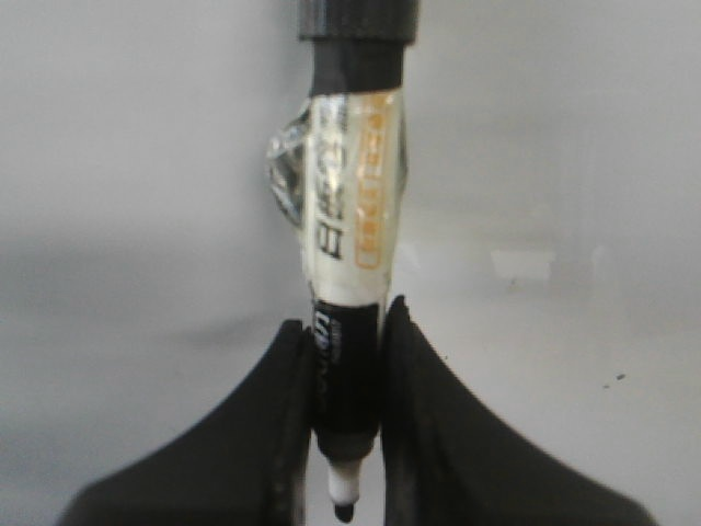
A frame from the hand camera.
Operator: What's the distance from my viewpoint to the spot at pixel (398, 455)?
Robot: About 89 mm.
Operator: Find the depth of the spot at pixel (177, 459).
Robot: About 63 mm.
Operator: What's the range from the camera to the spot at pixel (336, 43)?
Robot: About 82 mm.
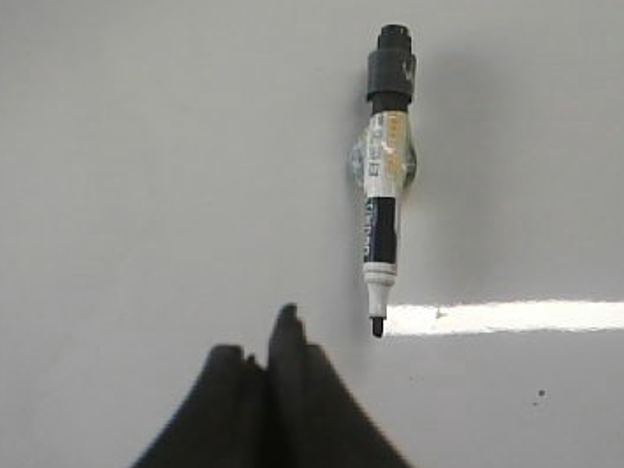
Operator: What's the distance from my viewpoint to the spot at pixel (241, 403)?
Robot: About 102 mm.
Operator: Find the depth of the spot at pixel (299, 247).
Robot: About 385 mm.
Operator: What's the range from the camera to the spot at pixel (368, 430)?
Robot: About 93 mm.
